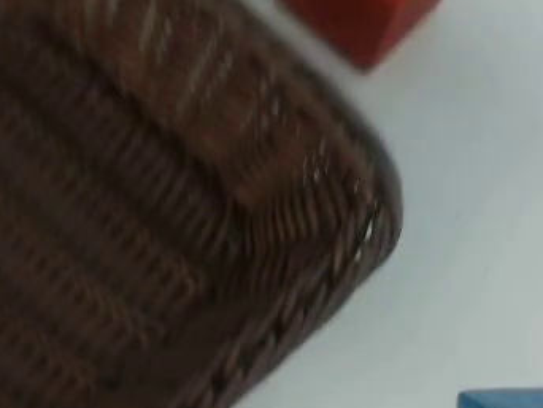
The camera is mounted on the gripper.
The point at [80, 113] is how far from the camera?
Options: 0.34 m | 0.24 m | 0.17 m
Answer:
0.34 m
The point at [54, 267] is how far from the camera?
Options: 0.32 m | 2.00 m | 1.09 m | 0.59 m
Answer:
0.32 m
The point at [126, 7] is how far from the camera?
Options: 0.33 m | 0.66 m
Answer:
0.33 m
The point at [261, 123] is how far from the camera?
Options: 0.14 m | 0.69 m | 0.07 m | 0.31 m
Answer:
0.31 m
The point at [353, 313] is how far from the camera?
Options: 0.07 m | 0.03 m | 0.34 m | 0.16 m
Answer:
0.34 m
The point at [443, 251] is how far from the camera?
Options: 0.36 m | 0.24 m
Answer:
0.36 m
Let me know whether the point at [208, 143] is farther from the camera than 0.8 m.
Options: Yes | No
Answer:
No
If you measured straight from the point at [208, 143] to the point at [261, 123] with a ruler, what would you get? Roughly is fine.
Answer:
0.03 m.
